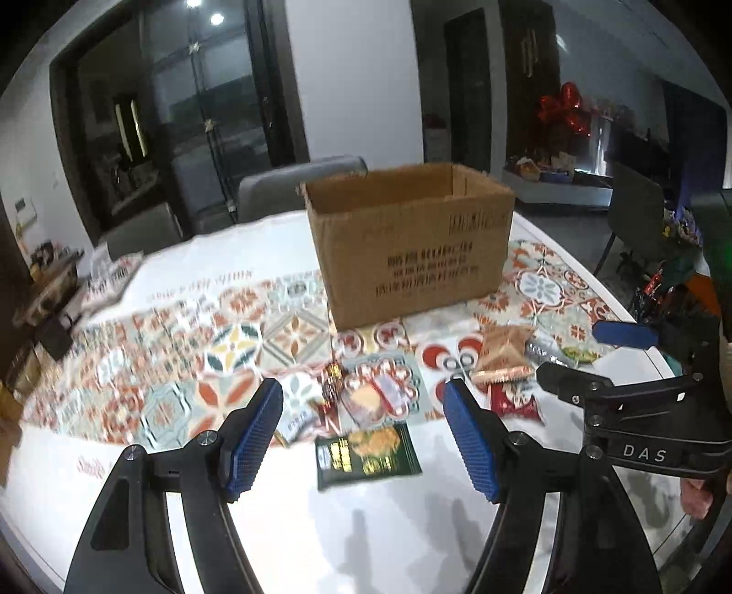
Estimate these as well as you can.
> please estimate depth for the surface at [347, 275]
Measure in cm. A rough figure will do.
Roughly 29 cm from the viewpoint.
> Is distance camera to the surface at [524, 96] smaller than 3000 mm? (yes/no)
yes
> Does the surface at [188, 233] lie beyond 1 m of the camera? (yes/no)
yes
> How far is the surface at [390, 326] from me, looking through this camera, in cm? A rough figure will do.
Close to 35 cm.
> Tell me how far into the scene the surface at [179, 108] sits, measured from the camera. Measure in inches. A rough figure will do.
The surface at [179, 108] sits about 39 in away.
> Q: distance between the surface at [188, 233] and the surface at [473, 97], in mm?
My estimate is 3009 mm.
